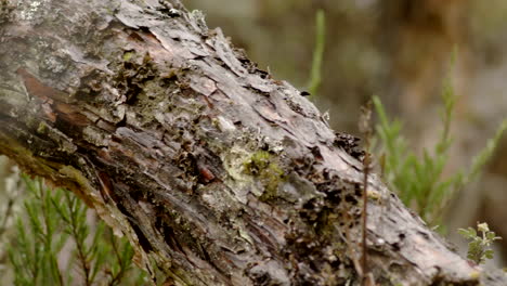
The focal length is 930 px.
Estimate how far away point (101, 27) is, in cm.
76.8
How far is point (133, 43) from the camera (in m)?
0.77
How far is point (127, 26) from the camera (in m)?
0.77
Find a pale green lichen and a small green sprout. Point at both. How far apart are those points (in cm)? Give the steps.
Pale green lichen: pixel (265, 172), depth ≈ 70.5 cm
Small green sprout: pixel (479, 243), depth ≈ 71.3 cm
Gap across the image ≈ 17.3 cm
Depth gap = 71.3 - 70.5 = 0.8 cm
Total distance = sqrt(gap across the image^2 + depth gap^2) = sqrt(17.3^2 + 0.8^2) = 17.3 cm
